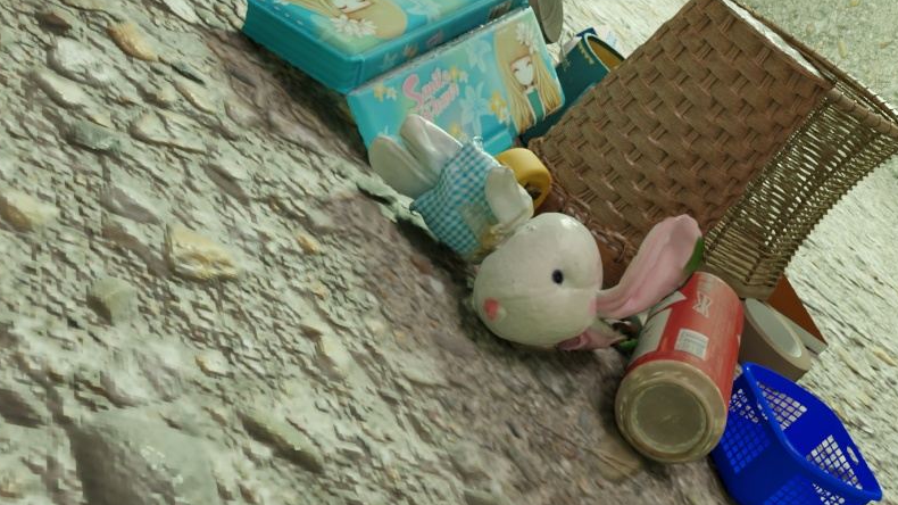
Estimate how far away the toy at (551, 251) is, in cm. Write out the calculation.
Endpoints: (367, 151), (693, 272)
Actual span ≈ 20.5 cm
Span in the image = √((693 - 367)² + (272 - 151)²) = 348 px
Focal length ≈ 1040 px
Distance = focal length · actual span / span in the image = 1040 · 20.5 / 348 = 61.3 cm
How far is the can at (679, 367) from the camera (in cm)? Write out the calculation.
Endpoints: (719, 277), (650, 458)
Actual span ≈ 12.8 cm
Span in the image = √((719 - 650)² + (458 - 277)²) = 194 px
Distance = focal length · actual span / span in the image = 1040 · 12.8 / 194 = 68.6 cm
